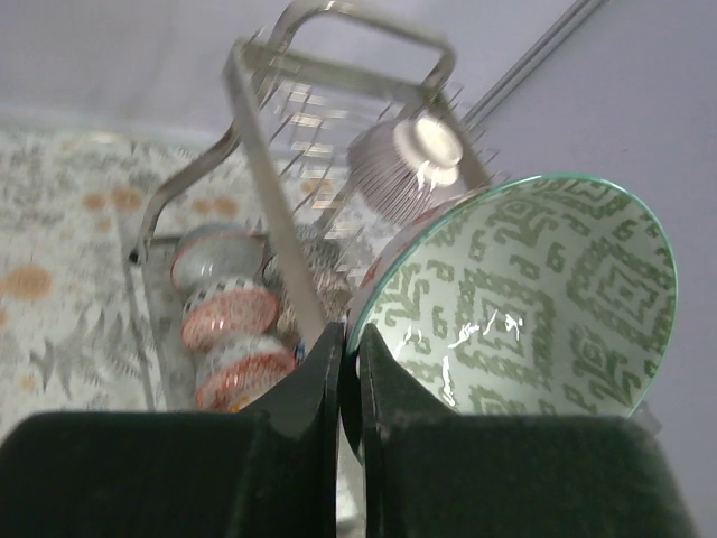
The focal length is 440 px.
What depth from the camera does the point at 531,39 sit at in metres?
0.801

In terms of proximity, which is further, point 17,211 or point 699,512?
point 699,512

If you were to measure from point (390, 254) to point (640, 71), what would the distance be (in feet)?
2.626

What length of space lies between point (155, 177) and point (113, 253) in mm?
151

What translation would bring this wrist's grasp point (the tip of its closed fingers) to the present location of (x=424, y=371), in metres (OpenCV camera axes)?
(0.028, 0.019, 0.021)

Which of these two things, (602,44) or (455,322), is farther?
(602,44)

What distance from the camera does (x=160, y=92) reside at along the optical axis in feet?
2.128

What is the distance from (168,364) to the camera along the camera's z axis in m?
0.553

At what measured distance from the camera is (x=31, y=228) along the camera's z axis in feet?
1.775

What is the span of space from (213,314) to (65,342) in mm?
184

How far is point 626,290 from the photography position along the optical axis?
0.159m

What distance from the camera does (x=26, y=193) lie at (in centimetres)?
55.6

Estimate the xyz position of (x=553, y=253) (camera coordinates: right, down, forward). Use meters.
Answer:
(0.074, -0.008, 0.166)

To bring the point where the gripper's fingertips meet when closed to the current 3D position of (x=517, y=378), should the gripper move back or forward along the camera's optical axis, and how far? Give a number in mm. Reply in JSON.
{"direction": "forward", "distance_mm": 28}

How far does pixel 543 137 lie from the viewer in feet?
2.742

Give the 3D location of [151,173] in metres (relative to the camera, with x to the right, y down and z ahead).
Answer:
(-0.324, -0.158, 0.668)

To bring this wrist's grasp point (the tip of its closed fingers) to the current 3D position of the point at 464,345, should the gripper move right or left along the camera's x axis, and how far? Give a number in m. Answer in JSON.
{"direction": "right", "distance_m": 0.046}

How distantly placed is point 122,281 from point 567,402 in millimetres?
564

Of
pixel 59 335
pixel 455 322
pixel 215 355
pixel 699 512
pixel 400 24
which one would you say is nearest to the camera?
pixel 455 322

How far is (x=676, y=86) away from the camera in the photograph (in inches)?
26.28

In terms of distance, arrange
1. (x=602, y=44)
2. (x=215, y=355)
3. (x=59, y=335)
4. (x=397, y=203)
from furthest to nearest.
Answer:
(x=602, y=44), (x=59, y=335), (x=215, y=355), (x=397, y=203)

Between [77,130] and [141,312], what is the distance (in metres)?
0.300

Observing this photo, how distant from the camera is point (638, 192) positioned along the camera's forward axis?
2.349ft

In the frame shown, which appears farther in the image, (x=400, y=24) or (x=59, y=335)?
(x=59, y=335)

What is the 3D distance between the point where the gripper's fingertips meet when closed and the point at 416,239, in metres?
0.045

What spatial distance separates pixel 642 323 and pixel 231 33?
0.633 meters

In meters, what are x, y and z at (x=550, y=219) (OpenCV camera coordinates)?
(0.068, -0.020, 0.155)
